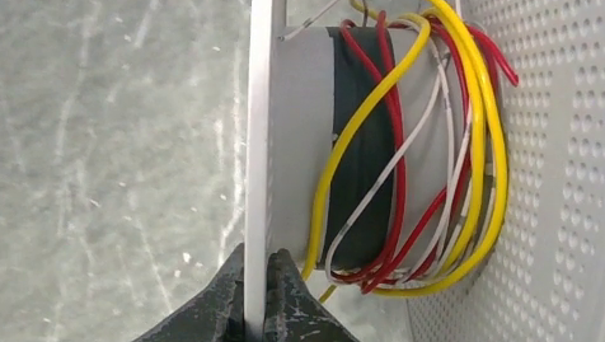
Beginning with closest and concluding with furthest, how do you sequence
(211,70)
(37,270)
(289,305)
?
(289,305)
(211,70)
(37,270)

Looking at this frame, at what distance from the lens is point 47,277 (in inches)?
15.77

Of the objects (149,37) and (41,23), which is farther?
(41,23)

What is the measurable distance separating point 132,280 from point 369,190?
0.273m

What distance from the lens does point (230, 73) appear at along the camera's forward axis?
0.372m

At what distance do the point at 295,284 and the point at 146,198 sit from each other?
0.290 m

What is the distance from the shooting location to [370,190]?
0.157 metres

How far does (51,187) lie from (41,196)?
0.012 m

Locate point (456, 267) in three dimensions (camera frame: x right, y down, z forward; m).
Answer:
(0.045, 0.028, 0.159)

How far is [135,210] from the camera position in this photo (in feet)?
1.261

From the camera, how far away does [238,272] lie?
12.0cm

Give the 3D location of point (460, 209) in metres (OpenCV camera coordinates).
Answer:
(0.045, 0.011, 0.156)

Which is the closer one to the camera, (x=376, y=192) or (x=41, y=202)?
(x=376, y=192)

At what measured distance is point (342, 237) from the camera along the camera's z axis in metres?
0.161

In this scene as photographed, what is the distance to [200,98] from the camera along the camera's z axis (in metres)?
0.376

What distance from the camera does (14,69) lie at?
0.421m

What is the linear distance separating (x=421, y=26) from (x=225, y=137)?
223mm

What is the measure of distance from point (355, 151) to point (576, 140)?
58 millimetres

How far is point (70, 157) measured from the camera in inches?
15.83

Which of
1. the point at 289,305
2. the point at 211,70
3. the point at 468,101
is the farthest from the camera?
the point at 211,70

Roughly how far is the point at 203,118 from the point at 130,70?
0.069m

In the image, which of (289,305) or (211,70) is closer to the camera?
(289,305)

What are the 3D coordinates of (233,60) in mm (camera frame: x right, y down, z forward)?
(-47, -74, 372)
